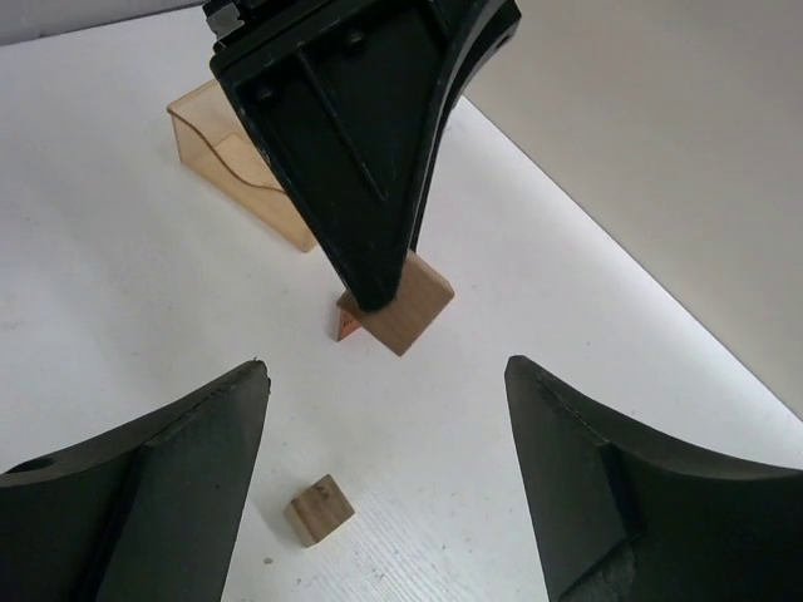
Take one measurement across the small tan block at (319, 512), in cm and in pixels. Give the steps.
Real span ~ 2.9 cm
Endpoints: (304, 491), (332, 530)
Span in the image = sqrt((332 - 304)**2 + (530 - 491)**2) = 48 px
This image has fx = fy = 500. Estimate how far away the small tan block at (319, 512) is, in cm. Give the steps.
Distance from the camera = focal length * real span / span in the image = 500 * 2.9 / 48 = 30.2 cm
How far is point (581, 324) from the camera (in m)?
0.507
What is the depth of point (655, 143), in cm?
49.3
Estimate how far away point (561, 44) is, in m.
0.510
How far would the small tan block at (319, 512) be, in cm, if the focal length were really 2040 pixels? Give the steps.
Distance from the camera = focal length * real span / span in the image = 2040 * 2.9 / 48 = 123.2 cm
